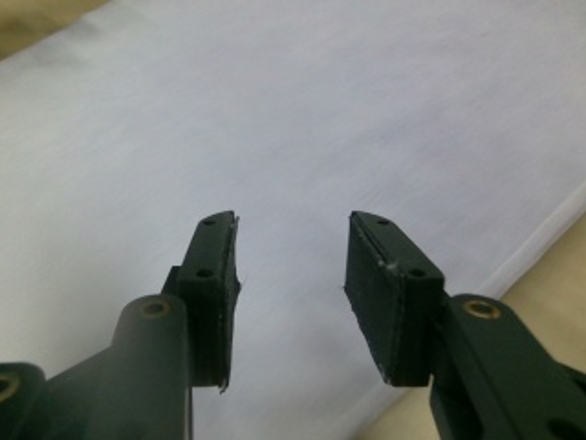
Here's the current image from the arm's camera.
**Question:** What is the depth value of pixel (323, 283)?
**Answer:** About 165 millimeters.

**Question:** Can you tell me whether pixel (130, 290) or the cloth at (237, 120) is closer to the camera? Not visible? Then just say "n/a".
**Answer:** Pixel (130, 290), it seems.

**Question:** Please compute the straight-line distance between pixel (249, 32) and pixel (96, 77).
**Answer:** My estimate is 117 millimeters.

